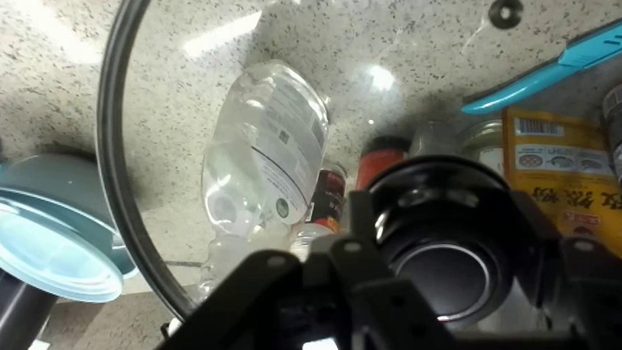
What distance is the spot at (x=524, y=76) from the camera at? 42.1 cm
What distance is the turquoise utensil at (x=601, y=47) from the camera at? 37.8 cm
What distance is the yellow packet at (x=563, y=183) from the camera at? 40.1 cm
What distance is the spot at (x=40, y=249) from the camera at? 64.8 cm
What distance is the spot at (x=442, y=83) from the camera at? 44.9 cm
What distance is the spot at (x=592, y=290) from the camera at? 9.7 cm
